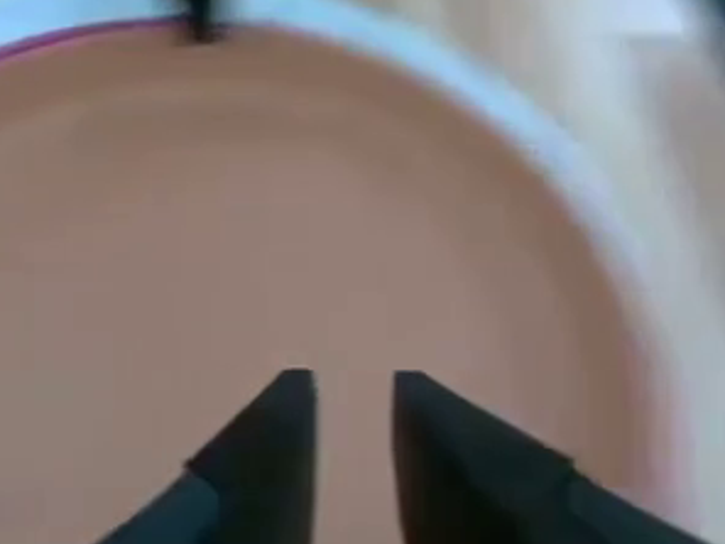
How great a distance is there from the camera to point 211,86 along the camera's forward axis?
0.771 feet

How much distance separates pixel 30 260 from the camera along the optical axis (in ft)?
0.67

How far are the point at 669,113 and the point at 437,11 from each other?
4.11 inches

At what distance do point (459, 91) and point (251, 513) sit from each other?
0.653ft

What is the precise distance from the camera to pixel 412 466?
90mm

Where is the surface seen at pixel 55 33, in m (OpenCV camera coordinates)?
(-0.088, -0.068, 0.219)

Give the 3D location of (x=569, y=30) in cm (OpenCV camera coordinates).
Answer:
(8.8, -10.5, 35.4)

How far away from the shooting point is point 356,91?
0.24 m

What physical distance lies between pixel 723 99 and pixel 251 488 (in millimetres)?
334

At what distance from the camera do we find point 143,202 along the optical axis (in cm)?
22.2

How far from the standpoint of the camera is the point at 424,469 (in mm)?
86

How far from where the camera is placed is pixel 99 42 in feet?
0.73

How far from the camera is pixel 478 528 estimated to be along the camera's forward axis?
0.235ft

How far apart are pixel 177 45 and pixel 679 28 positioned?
0.793 ft

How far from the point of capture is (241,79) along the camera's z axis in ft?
0.78

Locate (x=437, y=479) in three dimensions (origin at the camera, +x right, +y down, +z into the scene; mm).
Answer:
(7, 21, 81)

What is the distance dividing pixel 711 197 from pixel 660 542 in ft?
0.92

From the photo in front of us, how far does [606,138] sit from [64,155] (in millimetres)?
209
